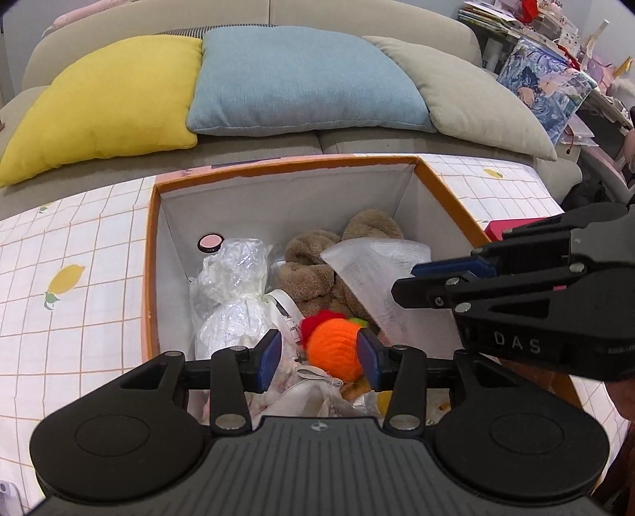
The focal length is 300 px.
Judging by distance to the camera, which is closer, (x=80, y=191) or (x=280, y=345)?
(x=280, y=345)

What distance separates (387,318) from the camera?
19.0 cm

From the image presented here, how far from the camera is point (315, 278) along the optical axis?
0.219 metres

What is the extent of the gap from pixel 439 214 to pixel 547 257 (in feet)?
0.379

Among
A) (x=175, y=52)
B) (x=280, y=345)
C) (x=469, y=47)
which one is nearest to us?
(x=280, y=345)

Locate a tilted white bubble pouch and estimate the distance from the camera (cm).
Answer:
(380, 274), 19.4 cm

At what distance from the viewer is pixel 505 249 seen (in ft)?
0.448

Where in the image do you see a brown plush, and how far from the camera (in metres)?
[318,274], 0.222 metres

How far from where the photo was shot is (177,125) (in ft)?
1.166

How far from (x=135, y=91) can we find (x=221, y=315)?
15.96 inches

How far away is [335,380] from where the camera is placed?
0.168 metres

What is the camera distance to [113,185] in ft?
1.109

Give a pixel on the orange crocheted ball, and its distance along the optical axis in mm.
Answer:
(335,351), 176 mm

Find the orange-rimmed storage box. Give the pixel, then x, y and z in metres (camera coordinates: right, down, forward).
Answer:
[152,254], at (-0.093, -0.006, 0.147)

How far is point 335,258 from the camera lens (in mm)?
207

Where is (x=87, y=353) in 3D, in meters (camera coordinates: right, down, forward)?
(-0.218, 0.082, 0.204)

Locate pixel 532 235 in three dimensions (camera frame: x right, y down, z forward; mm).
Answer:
(120, -17, 135)

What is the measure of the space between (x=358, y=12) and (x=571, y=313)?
1227mm

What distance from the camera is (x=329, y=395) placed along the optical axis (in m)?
0.156

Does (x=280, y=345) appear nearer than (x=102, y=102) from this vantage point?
Yes

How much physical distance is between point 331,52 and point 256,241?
0.454 metres
